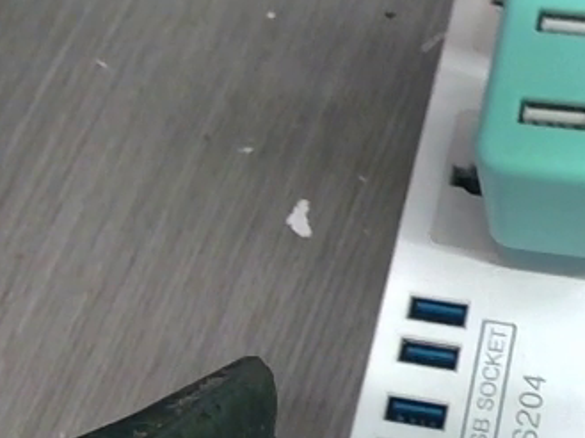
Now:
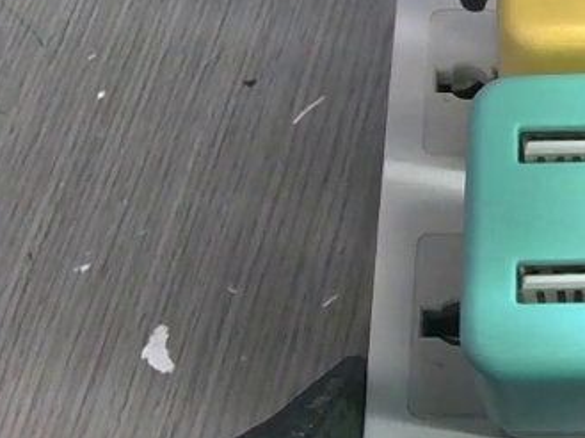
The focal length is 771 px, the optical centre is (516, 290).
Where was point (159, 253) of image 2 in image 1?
[307, 144]
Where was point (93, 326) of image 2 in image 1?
[251, 196]
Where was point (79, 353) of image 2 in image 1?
[239, 215]
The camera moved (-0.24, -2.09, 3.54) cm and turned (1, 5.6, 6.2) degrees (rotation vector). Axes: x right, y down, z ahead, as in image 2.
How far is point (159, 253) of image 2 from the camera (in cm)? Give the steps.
In image 1: (307, 144)
Lens distortion: small
With the camera's turn undone = (307, 144) rotated by (-1, -5.6, -6.2) degrees = (210, 182)
Shift in y = 182 - 253 = -71 px
Pixels from centre = 182 - 290 = -108 px
Depth = (focal length * move down - pixels from centre * move ahead) / shift = (771 * (-2.09) - (-108) * 3.54) / (-71) = (-1611.39 - (-382.32)) / (-71) = -1229.07 / (-71) = 17.3 cm
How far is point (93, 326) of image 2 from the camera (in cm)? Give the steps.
In image 1: (251, 196)
Lens distortion: small
With the camera's turn undone = (251, 196) rotated by (-1, -5.6, -6.2) degrees = (156, 241)
Shift in y = 241 - 326 = -85 px
Pixels from centre = 241 - 290 = -49 px
Depth = (focal length * move down - pixels from centre * move ahead) / shift = (771 * (-2.09) - (-49) * 3.54) / (-85) = (-1611.39 - (-173.46)) / (-85) = -1437.93 / (-85) = 16.9 cm
